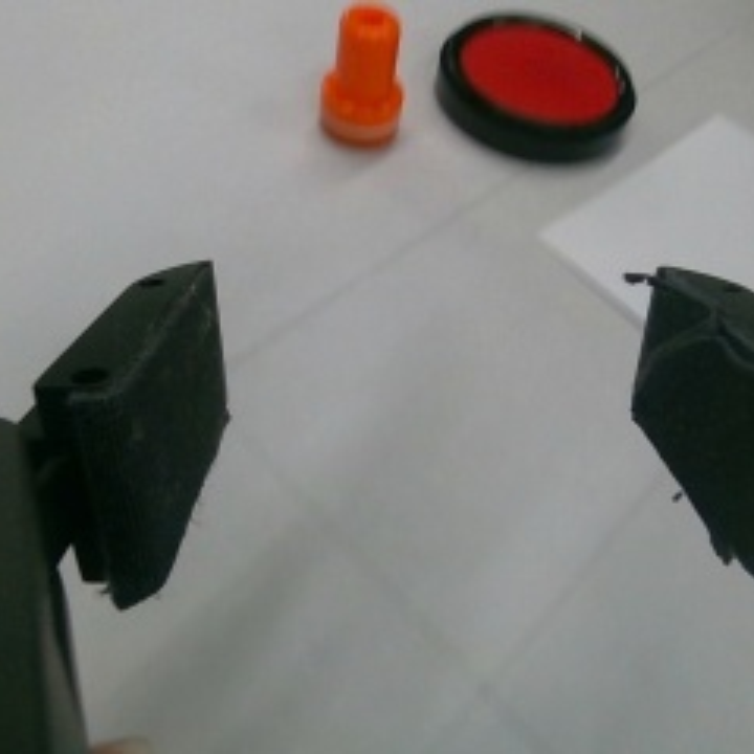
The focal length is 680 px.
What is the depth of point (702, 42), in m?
0.281
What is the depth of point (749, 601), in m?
0.151
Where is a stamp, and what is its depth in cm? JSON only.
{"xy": [362, 76], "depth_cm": 19.9}
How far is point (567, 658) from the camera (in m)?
0.139
